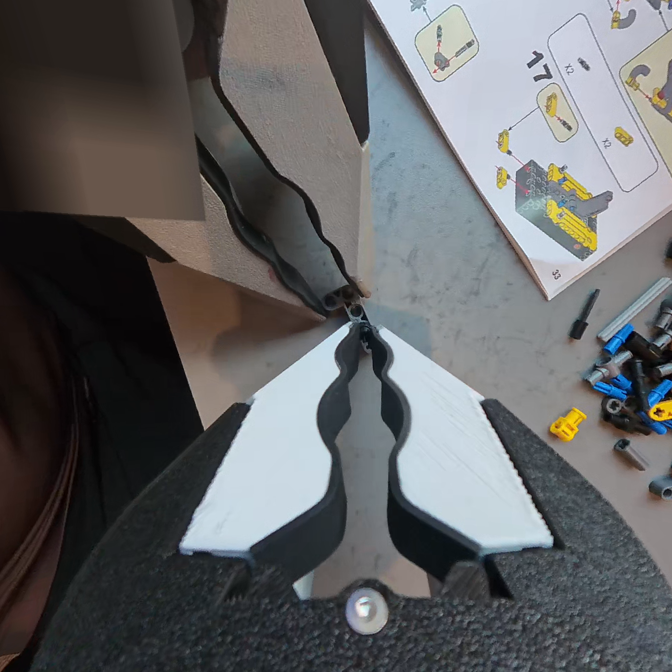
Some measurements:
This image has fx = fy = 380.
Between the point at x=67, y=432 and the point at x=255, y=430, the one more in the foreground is the point at x=255, y=430.
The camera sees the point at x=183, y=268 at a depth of 17.0 cm.
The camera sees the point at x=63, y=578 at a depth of 26.6 cm.
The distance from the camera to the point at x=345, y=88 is 10.0 cm.
